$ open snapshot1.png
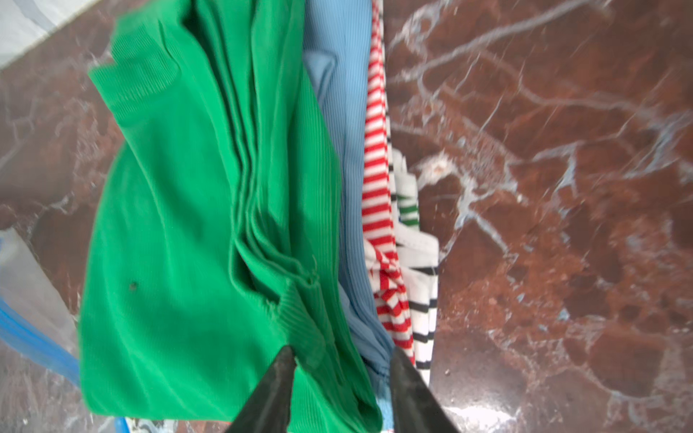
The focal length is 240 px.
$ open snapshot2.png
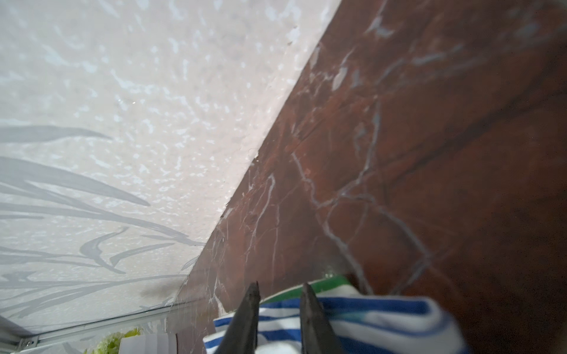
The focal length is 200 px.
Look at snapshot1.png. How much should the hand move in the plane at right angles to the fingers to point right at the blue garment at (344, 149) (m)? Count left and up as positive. -0.002, 0.056
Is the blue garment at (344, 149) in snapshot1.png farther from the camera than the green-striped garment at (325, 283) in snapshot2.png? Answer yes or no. Yes.
